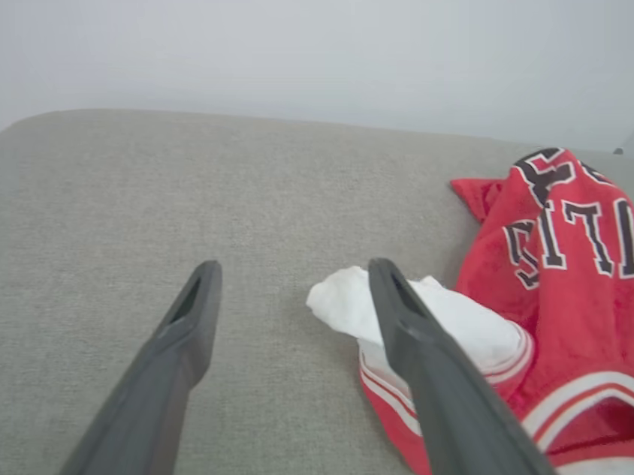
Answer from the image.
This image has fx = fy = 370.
Q1. What is the depth value of the spot at (73, 362)?
A1. 23.1 cm

Q2. Estimate the distance between the camera and the spot at (269, 404).
A2. 23.7 cm

Q3. Based on this photo, what's the distance between the spot at (64, 282) and the spot at (73, 362)?
A3. 6.4 cm

Q4. Check whether the spot at (64, 282) lies at a greater depth than the spot at (51, 384).
A4. yes

